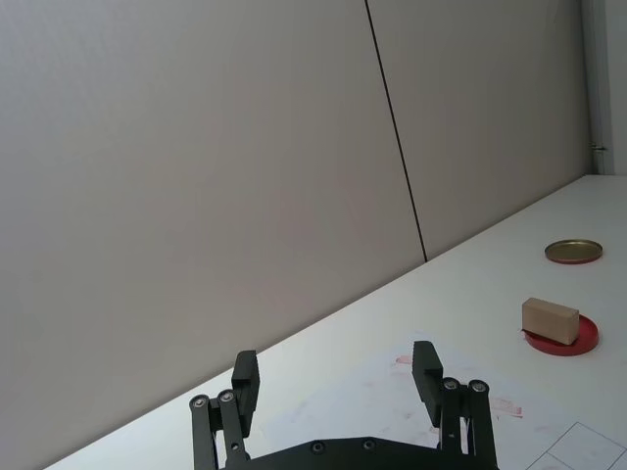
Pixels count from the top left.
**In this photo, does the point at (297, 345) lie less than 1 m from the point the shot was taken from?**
yep

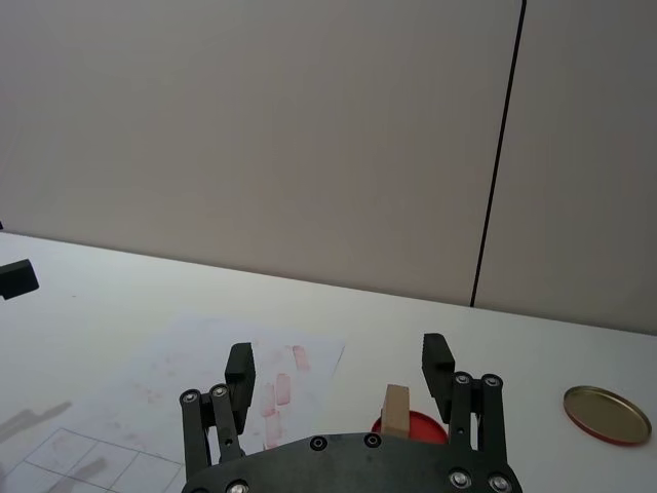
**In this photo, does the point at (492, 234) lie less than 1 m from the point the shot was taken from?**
yep

